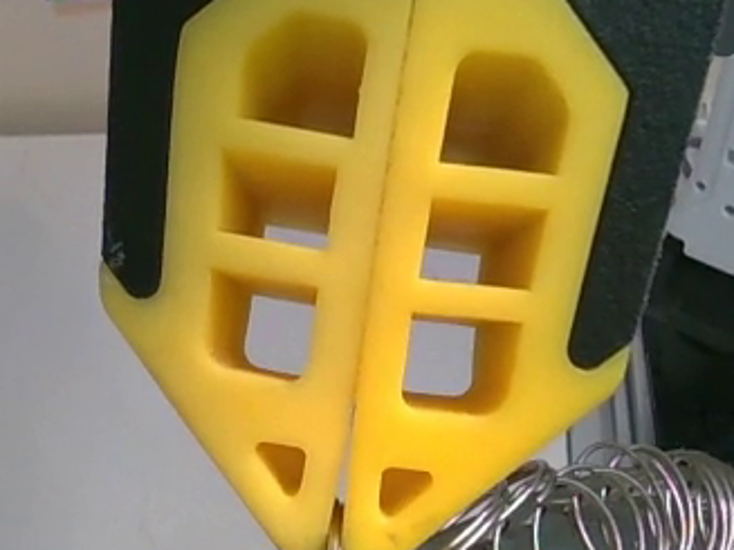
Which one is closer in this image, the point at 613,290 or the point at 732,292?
the point at 613,290

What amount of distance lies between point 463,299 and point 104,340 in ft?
2.03

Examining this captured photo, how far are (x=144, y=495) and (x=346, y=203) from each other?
529 mm

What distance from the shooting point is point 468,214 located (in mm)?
82

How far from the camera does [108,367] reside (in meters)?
0.65

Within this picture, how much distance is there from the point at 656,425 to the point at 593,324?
0.52m

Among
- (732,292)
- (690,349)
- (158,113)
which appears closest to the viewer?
(158,113)

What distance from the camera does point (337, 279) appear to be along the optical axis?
0.269 ft

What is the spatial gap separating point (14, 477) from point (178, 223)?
56.7 centimetres

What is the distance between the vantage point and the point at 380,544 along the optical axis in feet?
0.29

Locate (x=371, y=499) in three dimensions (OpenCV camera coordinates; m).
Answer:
(0.000, 0.022, 0.088)

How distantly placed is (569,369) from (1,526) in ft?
1.84

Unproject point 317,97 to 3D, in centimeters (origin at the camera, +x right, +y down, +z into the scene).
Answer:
(-0.5, -1.7, 8.6)

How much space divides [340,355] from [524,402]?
0.02m

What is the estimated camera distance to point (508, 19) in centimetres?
7.5

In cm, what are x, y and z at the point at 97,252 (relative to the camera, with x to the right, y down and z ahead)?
(-22.7, -1.9, 73.3)

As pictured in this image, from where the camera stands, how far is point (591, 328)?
0.08 metres

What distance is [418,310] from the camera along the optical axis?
82 mm

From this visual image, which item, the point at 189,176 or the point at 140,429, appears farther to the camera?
the point at 140,429

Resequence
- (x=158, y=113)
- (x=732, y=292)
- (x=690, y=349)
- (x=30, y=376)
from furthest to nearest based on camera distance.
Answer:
(x=30, y=376), (x=690, y=349), (x=732, y=292), (x=158, y=113)

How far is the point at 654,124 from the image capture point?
77 mm

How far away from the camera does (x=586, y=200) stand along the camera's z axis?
7.9cm

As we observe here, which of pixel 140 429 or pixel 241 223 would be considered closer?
pixel 241 223
